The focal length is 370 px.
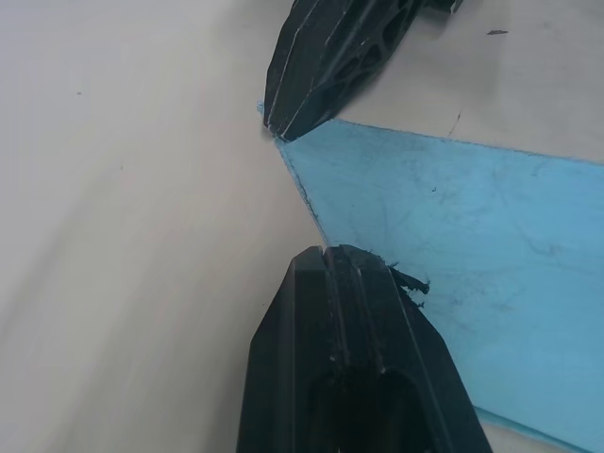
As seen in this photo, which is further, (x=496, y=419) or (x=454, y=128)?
(x=454, y=128)

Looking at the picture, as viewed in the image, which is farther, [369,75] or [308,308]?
[369,75]

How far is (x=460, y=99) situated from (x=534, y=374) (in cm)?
7.8

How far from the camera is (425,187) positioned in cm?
10.0

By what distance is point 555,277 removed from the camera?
8.6cm

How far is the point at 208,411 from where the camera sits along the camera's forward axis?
81mm

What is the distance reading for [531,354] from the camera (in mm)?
81

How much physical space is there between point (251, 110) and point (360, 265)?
2.65 inches

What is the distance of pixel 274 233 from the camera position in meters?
0.100

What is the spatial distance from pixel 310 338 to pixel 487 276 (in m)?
0.053

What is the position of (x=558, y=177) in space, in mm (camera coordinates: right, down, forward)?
(68, -13, 98)

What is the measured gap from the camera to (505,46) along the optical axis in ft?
0.391

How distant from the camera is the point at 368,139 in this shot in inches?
4.29

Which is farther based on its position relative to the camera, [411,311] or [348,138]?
[348,138]

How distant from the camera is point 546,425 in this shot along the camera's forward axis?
7.3 centimetres

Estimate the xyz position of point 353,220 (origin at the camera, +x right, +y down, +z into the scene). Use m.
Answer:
(0.014, -0.001, 0.100)

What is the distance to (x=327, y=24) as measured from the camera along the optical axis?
9.4 cm

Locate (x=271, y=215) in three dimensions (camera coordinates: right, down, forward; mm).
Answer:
(-9, -3, 103)

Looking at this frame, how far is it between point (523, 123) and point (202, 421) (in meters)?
0.116

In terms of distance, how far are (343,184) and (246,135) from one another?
0.034m

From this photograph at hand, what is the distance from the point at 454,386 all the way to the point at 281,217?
60 mm
